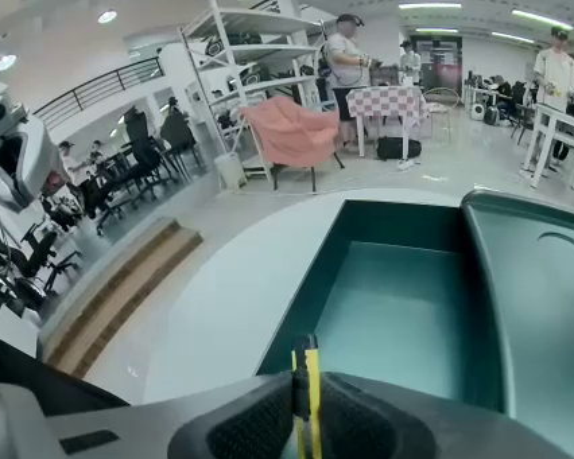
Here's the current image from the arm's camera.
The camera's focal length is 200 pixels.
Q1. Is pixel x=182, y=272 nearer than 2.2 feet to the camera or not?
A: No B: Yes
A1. A

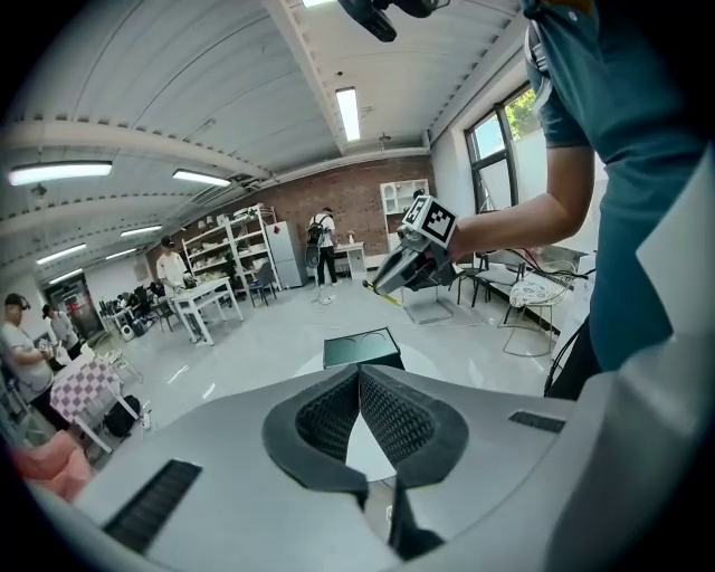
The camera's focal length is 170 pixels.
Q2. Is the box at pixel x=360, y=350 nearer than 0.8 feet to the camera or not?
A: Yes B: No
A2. B

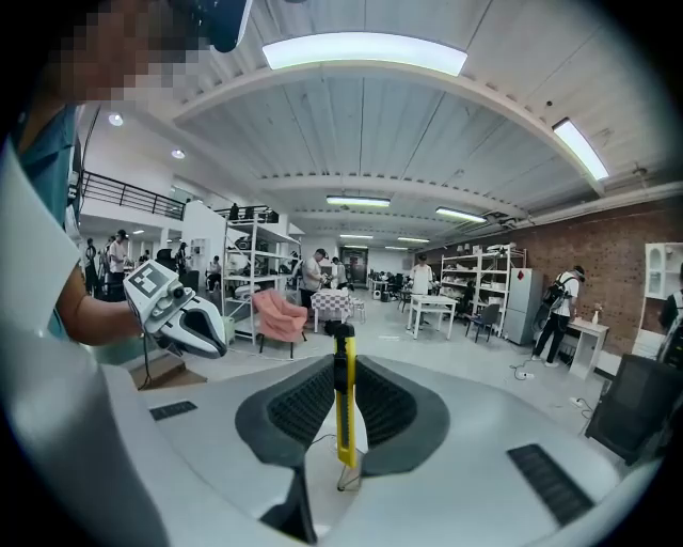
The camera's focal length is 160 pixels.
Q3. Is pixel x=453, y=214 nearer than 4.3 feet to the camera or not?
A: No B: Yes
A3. A

